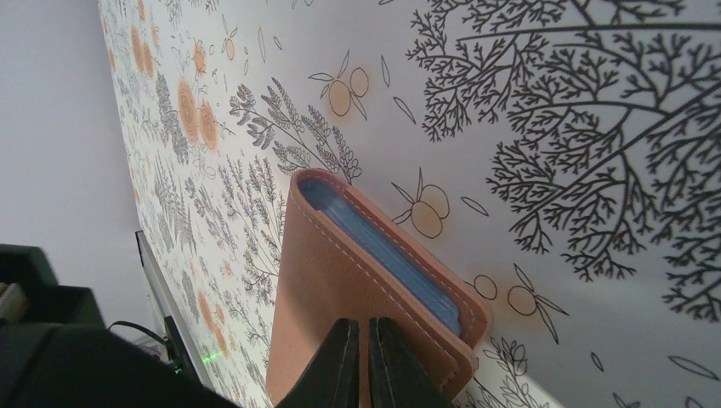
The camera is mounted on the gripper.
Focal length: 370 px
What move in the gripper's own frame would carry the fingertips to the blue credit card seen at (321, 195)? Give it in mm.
left: 16 mm, up: 25 mm, forward: 35 mm
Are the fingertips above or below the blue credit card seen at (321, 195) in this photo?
below
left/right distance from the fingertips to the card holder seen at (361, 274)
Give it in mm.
left: 2 mm
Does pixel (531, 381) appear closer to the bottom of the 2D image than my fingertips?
yes
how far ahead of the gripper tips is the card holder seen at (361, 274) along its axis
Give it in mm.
7 mm
